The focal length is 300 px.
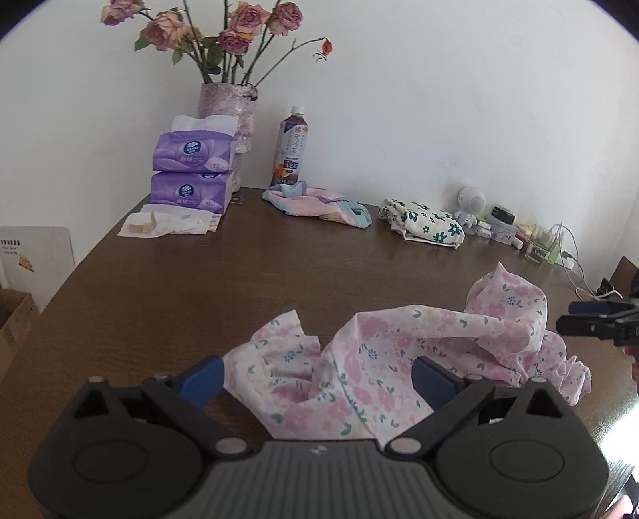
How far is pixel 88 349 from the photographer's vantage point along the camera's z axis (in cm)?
20.2

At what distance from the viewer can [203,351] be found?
241 millimetres

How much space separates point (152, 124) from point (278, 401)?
2.347 ft

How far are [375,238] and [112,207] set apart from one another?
69.2 centimetres

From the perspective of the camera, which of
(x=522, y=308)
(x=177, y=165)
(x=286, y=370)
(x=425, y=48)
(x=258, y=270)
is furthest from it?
(x=425, y=48)

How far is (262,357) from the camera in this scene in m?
0.208

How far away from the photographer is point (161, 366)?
21.5 cm

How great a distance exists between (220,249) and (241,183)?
0.357 metres

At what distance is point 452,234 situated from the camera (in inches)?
23.27

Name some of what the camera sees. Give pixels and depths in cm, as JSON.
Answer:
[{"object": "dark wooden table", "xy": [240, 280], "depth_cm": 34.4}, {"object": "crumpled pink floral garment", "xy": [399, 359], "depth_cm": 23.6}]

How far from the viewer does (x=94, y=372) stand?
0.187m

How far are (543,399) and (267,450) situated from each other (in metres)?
0.085

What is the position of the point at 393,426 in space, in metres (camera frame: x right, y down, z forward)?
(0.049, 0.093, 0.181)

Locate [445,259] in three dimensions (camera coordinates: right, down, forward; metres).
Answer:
(0.246, -0.058, 0.543)

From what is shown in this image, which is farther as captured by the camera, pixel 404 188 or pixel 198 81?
pixel 404 188

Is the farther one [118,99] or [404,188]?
[404,188]

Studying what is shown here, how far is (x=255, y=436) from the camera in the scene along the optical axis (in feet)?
0.613

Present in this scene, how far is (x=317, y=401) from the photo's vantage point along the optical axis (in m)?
0.161
